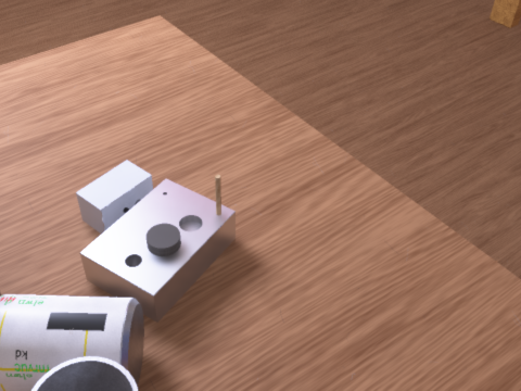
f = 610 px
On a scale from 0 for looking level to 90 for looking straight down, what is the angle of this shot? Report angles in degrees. 43
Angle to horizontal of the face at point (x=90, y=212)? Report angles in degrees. 90
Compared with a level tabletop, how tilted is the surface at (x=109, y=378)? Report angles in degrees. 83
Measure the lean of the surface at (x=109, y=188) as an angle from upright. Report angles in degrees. 90
